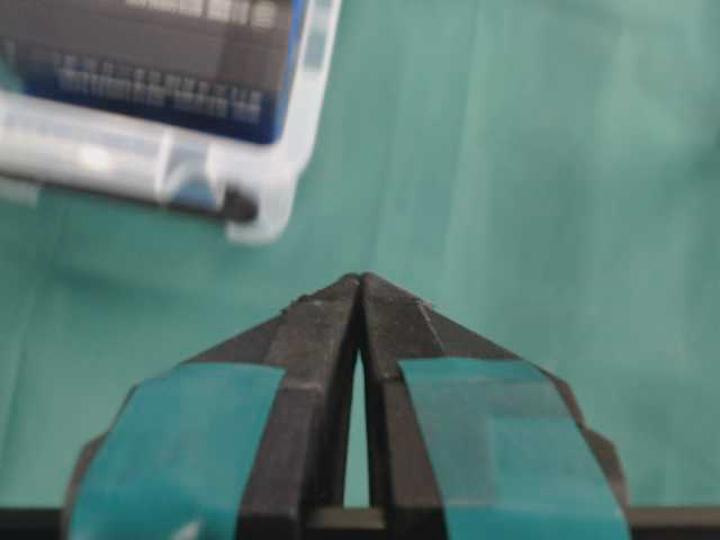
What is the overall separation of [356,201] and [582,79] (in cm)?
19.2

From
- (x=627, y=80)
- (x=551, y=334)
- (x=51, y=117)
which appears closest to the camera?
(x=551, y=334)

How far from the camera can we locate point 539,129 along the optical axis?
500 mm

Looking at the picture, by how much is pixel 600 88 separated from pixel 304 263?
0.251 m

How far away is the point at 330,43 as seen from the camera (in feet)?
1.030

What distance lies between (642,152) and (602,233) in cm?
7.0

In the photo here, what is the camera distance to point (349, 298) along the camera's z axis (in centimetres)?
11.1

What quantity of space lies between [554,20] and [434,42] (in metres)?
0.093

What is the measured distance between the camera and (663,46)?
528 mm

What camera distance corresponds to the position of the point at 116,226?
0.440 meters

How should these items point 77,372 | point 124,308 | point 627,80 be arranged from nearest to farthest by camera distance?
point 77,372 < point 124,308 < point 627,80

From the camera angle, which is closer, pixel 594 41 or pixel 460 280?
pixel 460 280

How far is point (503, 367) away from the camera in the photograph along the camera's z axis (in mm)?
76

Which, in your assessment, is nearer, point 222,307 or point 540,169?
point 222,307

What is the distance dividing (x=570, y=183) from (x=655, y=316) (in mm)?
108

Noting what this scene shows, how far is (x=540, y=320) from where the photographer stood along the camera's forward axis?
0.133m

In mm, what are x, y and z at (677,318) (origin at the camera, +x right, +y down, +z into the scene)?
(227, 37, 492)

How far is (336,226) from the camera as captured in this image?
1.522ft

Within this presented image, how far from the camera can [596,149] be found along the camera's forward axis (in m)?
0.505

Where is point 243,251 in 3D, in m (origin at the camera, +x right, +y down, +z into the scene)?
(-0.065, -0.008, 0.450)

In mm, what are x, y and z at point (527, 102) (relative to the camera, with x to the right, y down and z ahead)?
(126, -114, 503)

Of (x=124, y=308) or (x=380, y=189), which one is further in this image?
(x=380, y=189)
